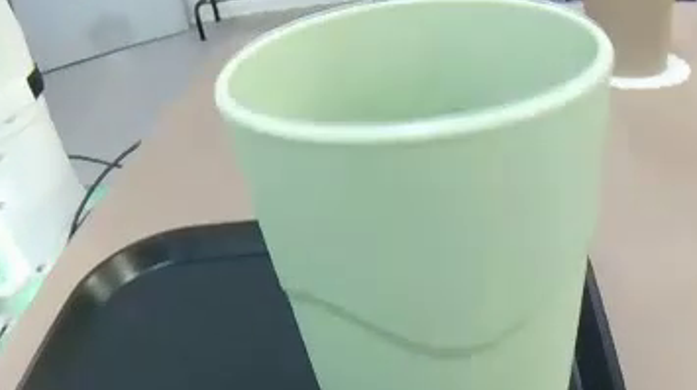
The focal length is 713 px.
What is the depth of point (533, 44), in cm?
16.7
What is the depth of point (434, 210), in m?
0.125
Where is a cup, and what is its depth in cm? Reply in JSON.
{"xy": [426, 281], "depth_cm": 13.7}
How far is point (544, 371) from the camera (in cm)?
16.9
